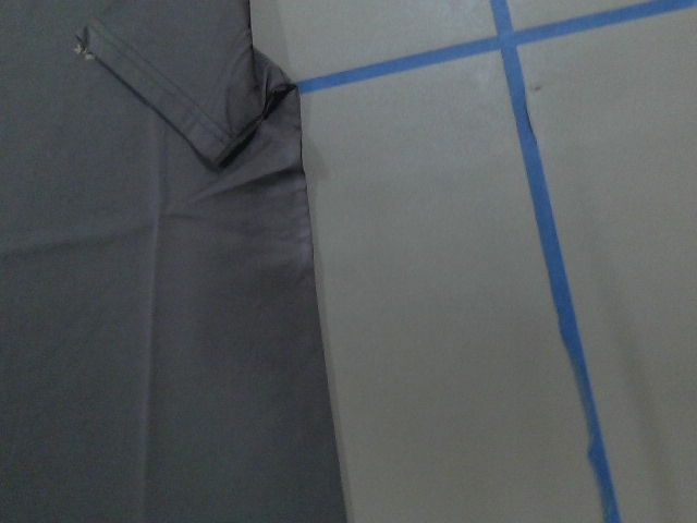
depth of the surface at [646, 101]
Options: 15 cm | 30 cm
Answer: 30 cm
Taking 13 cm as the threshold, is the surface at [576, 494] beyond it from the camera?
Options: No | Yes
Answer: Yes
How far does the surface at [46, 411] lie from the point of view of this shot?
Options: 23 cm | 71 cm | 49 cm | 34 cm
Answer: 34 cm
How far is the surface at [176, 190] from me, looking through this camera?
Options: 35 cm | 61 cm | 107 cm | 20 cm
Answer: 35 cm
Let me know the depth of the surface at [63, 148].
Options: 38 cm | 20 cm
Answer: 38 cm
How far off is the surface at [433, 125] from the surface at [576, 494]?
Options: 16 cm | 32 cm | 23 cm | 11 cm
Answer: 23 cm
